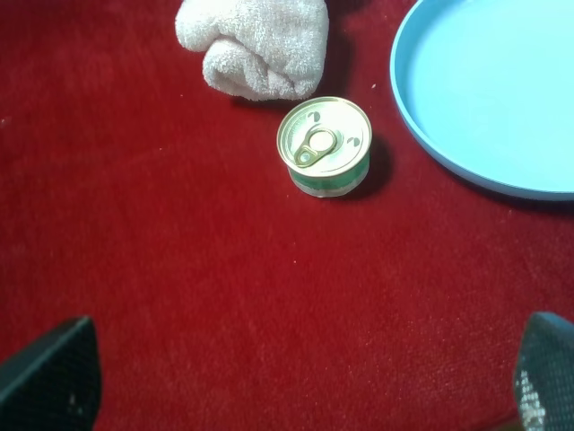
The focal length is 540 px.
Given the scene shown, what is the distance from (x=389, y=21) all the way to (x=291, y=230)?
0.207 metres

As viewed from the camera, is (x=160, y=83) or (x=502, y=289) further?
(x=160, y=83)

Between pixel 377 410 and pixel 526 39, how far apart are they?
11.85 inches

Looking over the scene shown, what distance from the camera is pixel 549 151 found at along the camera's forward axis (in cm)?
38.6

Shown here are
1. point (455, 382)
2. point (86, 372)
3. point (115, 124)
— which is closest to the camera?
point (86, 372)

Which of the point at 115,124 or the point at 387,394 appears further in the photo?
the point at 115,124

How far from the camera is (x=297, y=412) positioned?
34.0cm

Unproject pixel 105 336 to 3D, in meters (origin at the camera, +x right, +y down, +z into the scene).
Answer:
(-0.129, 0.088, 0.392)

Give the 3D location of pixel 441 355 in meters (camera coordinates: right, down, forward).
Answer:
(0.097, 0.089, 0.342)

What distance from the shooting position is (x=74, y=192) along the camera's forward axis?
45.4 centimetres

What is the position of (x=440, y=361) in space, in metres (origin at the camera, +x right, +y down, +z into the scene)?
(0.096, 0.092, 0.340)

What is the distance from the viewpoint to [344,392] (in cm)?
34.1

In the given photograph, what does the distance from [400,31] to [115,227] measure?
0.875 ft

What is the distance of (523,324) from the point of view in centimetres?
34.1

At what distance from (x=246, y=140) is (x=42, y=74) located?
22.3 centimetres

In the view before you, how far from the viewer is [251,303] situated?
1.255 feet

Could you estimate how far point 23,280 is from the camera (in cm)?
42.7

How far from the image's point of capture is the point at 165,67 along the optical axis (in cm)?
49.7

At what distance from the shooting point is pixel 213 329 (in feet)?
1.242

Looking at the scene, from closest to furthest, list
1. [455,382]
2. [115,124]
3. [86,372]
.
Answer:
[86,372] → [455,382] → [115,124]

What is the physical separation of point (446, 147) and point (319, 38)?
121 millimetres

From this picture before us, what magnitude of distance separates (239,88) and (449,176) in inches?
6.77

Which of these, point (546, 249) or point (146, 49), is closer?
point (546, 249)
